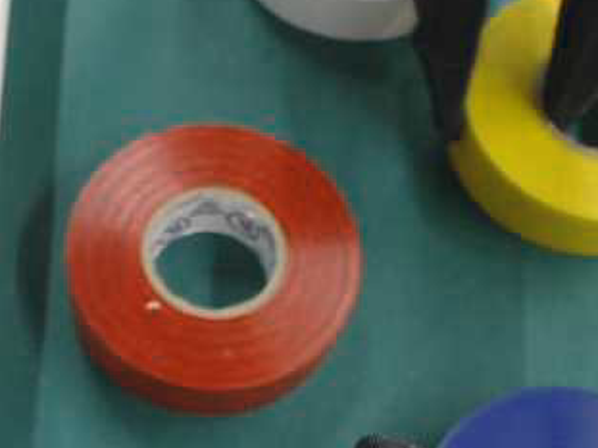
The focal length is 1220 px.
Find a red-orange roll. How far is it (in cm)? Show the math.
Position in the image: (183, 181)
Edge pixels: (68, 269), (360, 269)
Span in the image = 360 - 68 = 292 px
True span ≈ 7.3 cm
Distance from the camera = focal length * true span / span in the image = 1220 * 7.3 / 292 = 30.5 cm
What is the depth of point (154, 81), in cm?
34.7
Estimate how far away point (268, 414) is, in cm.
31.3
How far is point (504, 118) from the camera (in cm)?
32.3
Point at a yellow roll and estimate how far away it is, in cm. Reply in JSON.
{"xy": [577, 197], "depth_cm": 31.5}
